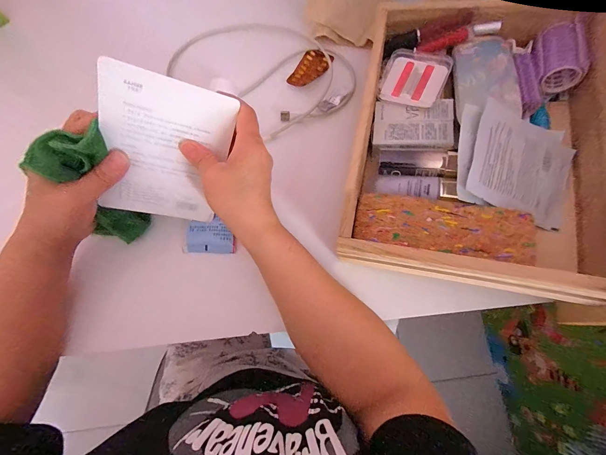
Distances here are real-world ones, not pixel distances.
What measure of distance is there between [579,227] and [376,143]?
0.743 ft

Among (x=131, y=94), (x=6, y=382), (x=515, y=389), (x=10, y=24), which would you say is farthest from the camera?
(x=515, y=389)

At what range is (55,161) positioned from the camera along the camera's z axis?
9.36 inches

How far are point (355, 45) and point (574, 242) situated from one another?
367mm

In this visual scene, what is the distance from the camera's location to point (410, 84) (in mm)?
351

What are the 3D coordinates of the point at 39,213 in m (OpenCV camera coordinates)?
(-0.238, -0.013, 0.259)

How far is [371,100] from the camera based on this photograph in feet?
1.05

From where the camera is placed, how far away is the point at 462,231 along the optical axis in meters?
0.28

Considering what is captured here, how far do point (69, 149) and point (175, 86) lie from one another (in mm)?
102

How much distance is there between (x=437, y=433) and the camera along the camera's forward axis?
0.23m

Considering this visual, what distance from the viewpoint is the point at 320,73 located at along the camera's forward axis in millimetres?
407

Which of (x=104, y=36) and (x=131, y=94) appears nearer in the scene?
(x=131, y=94)

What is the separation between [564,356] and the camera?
722mm

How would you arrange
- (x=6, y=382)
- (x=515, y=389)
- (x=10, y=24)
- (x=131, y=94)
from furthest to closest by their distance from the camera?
(x=515, y=389)
(x=10, y=24)
(x=6, y=382)
(x=131, y=94)

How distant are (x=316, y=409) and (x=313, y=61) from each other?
0.43m

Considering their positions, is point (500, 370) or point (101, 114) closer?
point (101, 114)

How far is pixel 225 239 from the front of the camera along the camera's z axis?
13.10 inches

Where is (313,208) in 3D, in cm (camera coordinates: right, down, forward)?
(1.3, -2.4, 34.8)

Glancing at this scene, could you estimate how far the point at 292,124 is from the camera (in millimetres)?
379

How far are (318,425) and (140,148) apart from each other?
0.942ft

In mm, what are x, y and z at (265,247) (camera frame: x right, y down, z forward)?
(-35, 19, 269)

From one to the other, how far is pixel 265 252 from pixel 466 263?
0.18 metres

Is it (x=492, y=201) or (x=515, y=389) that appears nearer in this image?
(x=492, y=201)
